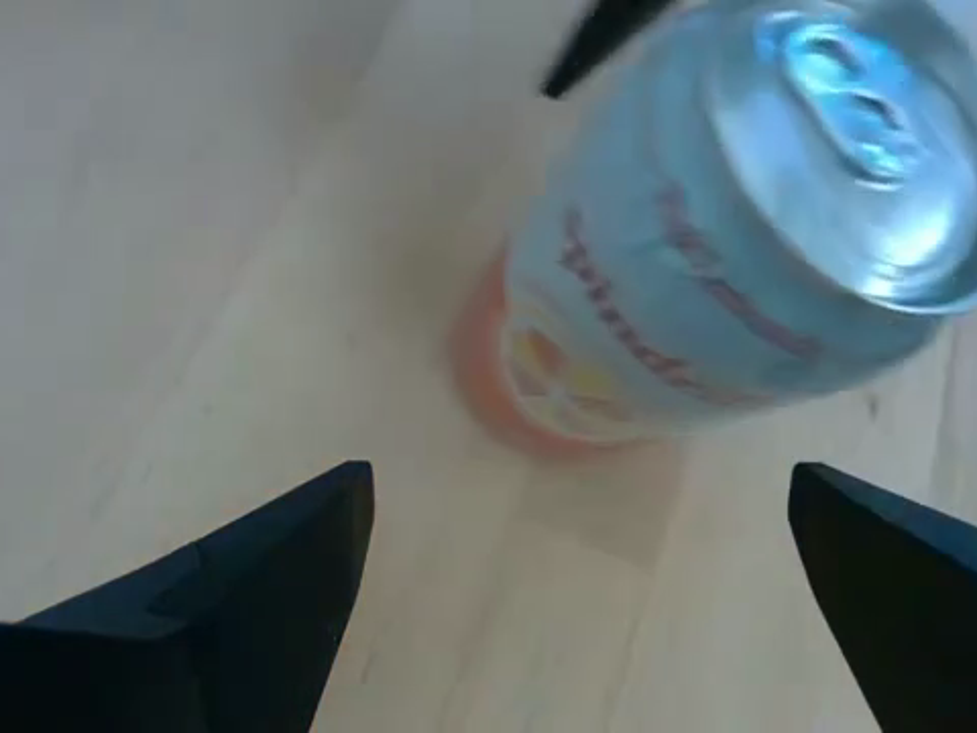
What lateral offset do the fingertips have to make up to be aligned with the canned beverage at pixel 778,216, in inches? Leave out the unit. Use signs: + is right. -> 1
